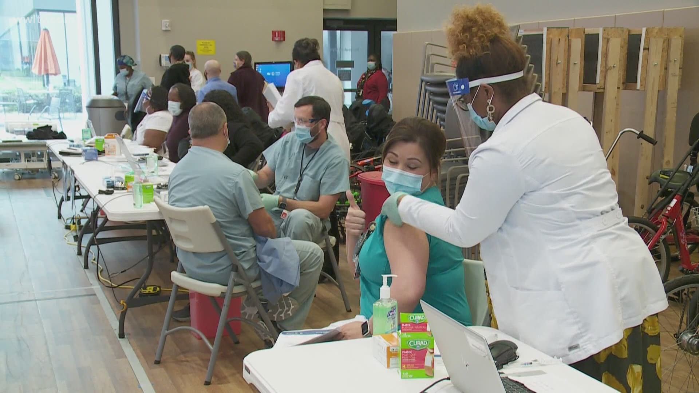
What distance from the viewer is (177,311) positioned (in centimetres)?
413

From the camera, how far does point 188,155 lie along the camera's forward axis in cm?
335

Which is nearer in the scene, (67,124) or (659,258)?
(659,258)

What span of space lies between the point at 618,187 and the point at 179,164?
3935mm

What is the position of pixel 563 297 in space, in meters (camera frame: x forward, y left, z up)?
(1.67, -0.53, -0.25)

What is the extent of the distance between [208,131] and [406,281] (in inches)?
65.4

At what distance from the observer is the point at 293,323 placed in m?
3.68

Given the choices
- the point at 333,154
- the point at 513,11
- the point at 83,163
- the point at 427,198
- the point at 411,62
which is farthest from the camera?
the point at 411,62

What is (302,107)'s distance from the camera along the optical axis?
4066 mm

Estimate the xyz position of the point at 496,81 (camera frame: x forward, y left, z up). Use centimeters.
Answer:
(179, -39, 31)

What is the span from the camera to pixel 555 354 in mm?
1712

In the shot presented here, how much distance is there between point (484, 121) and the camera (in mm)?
1864

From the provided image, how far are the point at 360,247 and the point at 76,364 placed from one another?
6.50 feet

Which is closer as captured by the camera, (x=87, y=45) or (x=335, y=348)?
(x=335, y=348)

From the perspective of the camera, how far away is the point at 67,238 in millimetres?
5906

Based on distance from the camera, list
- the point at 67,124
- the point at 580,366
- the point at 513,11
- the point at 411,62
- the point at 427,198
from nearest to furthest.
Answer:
1. the point at 580,366
2. the point at 427,198
3. the point at 513,11
4. the point at 411,62
5. the point at 67,124

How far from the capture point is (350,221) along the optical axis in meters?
2.29

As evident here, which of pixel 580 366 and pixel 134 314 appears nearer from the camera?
pixel 580 366

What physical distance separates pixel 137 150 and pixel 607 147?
12.7 feet

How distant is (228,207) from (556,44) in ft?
8.25

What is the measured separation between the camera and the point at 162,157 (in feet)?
18.4

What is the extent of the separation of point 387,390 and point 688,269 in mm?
3465

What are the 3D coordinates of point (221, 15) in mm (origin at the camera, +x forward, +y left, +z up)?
(10094, 1917, 2721)
